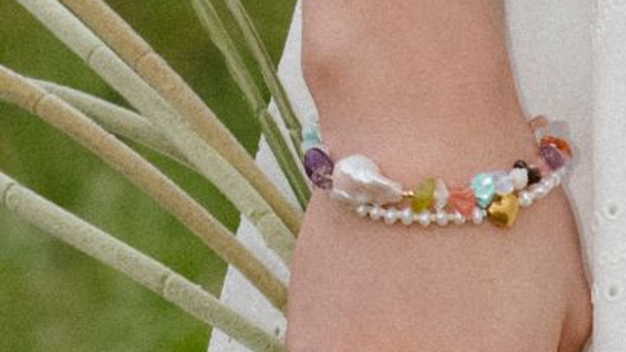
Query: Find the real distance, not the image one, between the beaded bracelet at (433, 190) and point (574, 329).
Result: 2.6 inches or so.
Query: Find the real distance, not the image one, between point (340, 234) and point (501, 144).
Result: 1.9 inches or so.
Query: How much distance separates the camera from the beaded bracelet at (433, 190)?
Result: 39.7 inches, roughly.
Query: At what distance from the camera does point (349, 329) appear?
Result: Depth: 39.9 inches.
